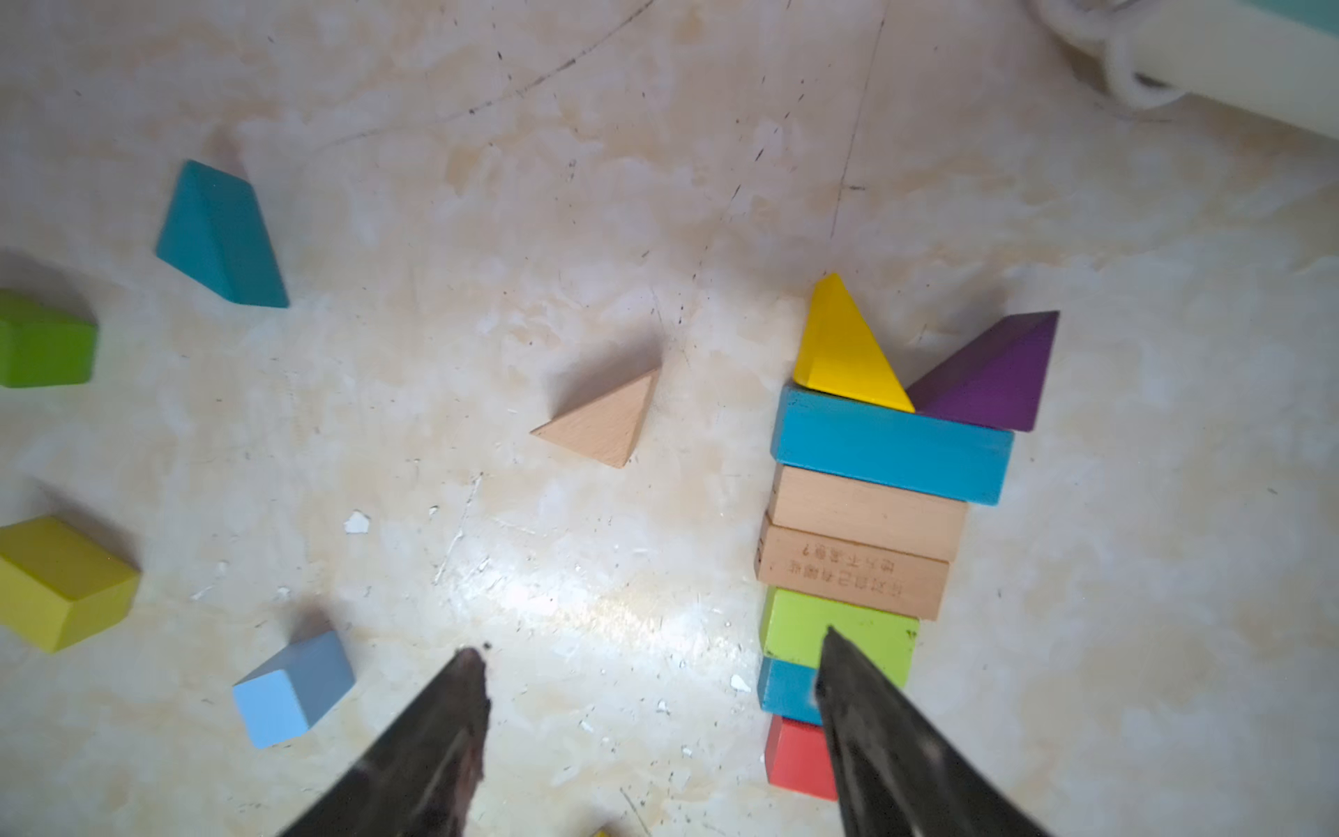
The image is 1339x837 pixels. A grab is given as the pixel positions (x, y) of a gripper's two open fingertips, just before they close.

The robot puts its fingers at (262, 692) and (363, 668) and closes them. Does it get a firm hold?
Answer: Yes

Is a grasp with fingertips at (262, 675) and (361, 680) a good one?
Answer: Yes

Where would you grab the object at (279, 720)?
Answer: [[294, 614], [348, 723]]

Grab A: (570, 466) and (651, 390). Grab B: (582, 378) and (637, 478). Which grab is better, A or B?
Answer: B

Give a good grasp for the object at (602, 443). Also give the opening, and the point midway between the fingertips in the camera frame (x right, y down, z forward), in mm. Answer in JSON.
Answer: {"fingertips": [[592, 371], [640, 481]], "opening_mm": 50, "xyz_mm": [-17, 9, 208]}

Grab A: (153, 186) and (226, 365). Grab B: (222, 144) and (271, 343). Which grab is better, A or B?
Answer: B

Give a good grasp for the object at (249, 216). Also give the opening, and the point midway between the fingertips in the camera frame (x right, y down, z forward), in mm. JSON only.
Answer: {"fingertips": [[210, 155], [283, 338]], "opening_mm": 84, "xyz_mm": [-189, -68, 217]}

